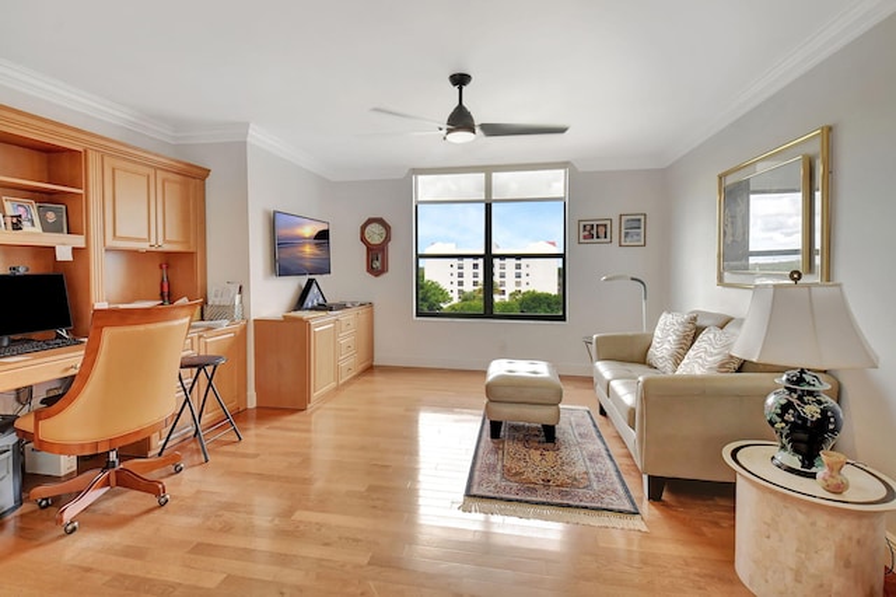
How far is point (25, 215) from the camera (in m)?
2.727
